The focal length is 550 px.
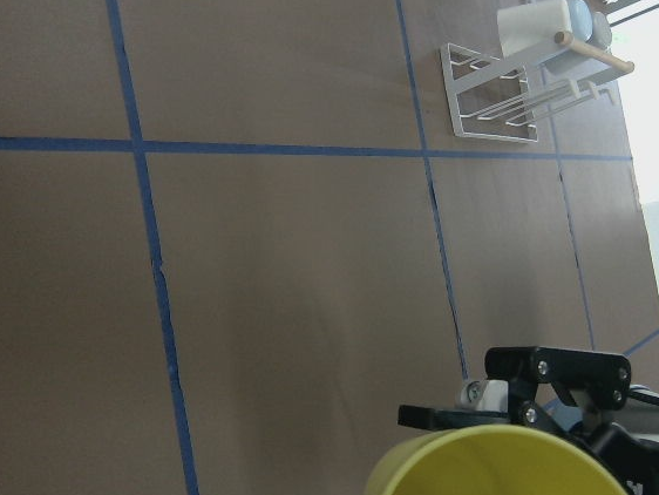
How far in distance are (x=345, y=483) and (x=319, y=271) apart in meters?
0.216

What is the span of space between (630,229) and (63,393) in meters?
1.183

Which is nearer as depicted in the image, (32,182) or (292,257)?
(32,182)

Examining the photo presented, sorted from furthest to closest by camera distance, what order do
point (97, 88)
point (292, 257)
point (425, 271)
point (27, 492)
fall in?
point (425, 271)
point (292, 257)
point (97, 88)
point (27, 492)

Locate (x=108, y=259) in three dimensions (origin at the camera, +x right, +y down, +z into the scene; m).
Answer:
(-0.171, 0.010, 0.422)

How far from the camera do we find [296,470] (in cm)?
51.0

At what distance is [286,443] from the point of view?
0.508m

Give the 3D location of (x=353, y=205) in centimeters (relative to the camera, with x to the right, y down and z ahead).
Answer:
(2.7, -4.7, 61.6)

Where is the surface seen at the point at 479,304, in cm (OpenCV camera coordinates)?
(20.8, 7.9, 75.6)

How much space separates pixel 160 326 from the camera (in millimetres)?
442

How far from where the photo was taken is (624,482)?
0.249 metres

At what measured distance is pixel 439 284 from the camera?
27.66 inches

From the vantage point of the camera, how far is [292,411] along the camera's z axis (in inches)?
20.40

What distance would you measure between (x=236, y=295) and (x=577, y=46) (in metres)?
0.516

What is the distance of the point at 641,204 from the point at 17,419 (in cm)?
135.6

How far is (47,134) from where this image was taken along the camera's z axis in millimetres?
405

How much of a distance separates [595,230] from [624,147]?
311 mm

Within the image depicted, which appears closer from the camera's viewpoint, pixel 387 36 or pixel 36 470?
pixel 36 470

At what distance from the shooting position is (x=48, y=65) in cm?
41.3

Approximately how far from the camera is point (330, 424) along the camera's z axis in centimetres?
54.7

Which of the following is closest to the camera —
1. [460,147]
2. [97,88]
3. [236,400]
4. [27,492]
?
[27,492]

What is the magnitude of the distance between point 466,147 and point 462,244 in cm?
14.8

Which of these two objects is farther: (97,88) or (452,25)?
(452,25)
